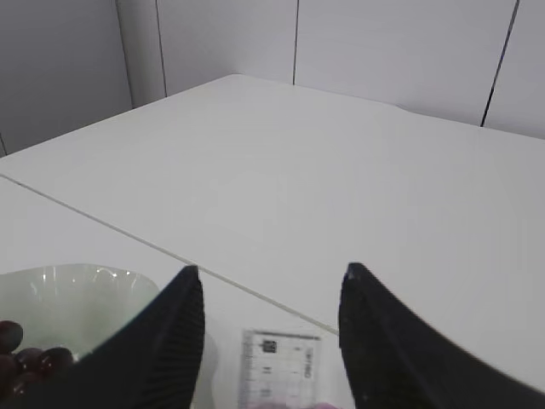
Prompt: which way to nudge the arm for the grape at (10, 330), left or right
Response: left

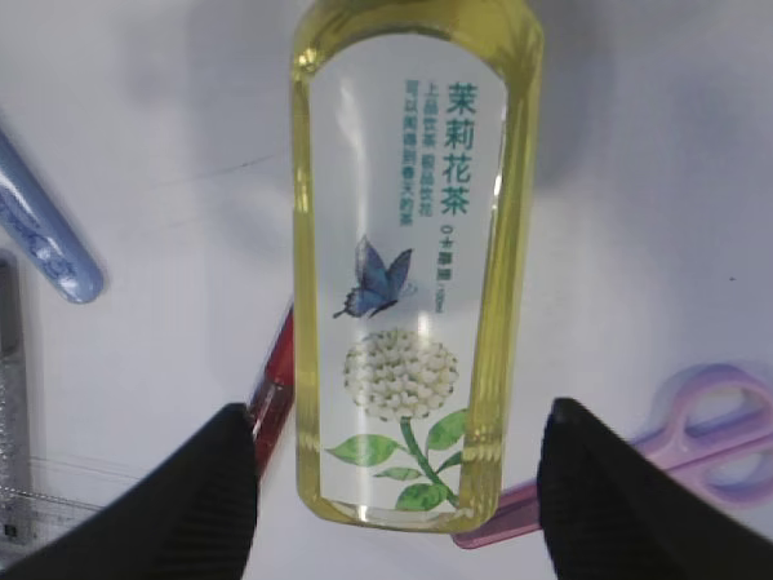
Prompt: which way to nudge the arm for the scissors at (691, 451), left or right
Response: right

